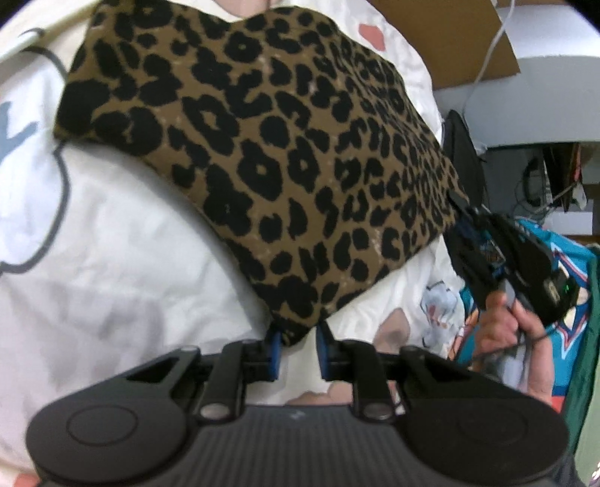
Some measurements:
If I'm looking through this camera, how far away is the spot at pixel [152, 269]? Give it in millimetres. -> 102
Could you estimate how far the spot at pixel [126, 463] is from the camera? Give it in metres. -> 0.036
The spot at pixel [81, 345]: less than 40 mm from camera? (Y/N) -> N
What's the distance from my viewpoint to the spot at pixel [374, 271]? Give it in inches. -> 7.3
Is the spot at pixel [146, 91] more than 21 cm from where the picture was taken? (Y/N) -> N
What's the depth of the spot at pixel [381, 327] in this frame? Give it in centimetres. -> 23.5
